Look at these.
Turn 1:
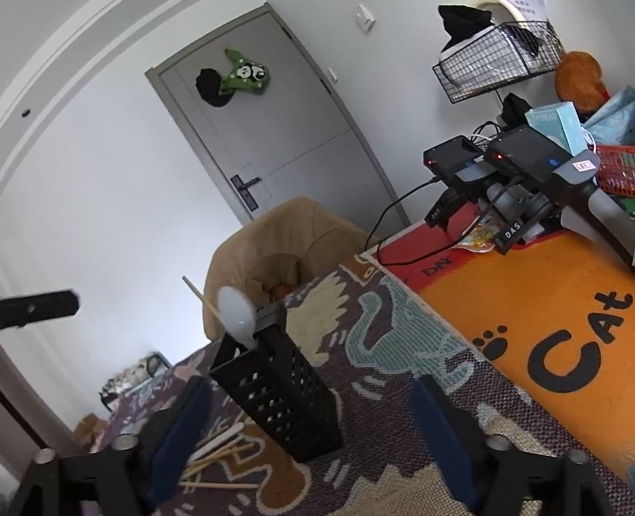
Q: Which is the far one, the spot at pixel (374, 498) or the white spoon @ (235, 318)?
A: The white spoon @ (235, 318) is further away.
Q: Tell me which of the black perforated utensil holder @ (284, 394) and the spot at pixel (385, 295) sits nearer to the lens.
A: Pretty sure it's the black perforated utensil holder @ (284, 394).
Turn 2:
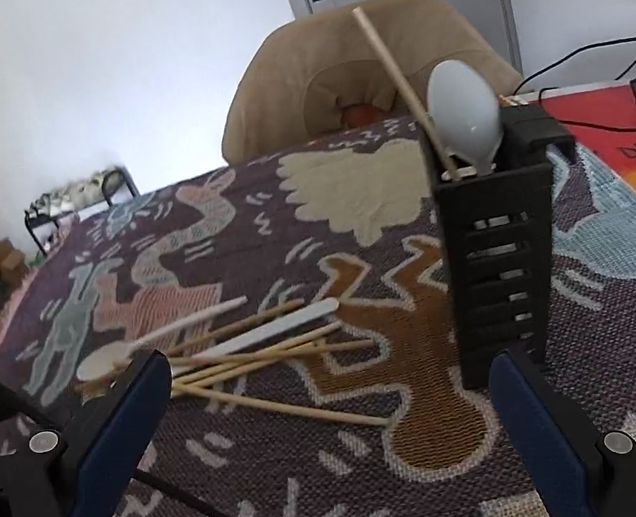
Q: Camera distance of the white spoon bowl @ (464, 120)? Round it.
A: It's 18 cm away.
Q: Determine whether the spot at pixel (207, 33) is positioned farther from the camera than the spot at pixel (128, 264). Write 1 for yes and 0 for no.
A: 1
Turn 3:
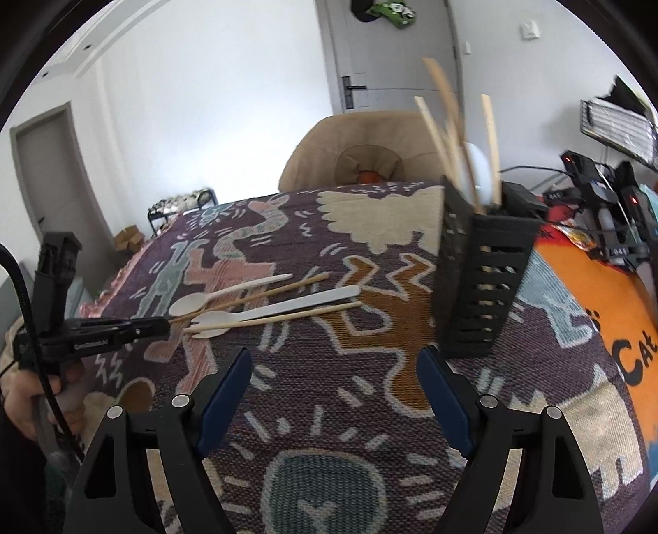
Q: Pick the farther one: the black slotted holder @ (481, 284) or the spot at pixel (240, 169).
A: The farther one is the spot at pixel (240, 169).
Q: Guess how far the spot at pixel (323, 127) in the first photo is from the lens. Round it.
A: Approximately 170 cm.
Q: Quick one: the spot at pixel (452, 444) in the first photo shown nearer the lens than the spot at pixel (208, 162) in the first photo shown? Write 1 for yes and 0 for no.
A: 1
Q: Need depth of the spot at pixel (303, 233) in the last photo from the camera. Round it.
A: 37 cm or so.
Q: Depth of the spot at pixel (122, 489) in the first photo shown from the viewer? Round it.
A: That's 4 cm.
